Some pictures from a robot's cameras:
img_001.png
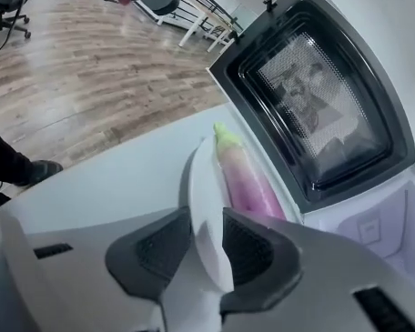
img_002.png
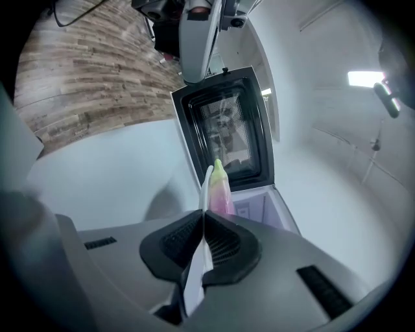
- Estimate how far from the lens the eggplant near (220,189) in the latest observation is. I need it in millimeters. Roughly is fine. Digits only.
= 143
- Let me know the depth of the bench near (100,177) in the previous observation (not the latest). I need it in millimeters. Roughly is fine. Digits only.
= 87
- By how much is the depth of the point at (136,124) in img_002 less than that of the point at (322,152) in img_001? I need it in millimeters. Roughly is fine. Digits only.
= 52
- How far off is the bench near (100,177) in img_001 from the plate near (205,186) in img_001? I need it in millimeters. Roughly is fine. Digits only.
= 91
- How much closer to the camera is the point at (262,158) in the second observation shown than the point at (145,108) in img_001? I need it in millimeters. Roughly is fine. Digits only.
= 832
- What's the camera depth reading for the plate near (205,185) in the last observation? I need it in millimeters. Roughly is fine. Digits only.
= 142
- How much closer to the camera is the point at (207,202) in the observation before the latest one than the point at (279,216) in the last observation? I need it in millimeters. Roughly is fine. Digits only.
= 55
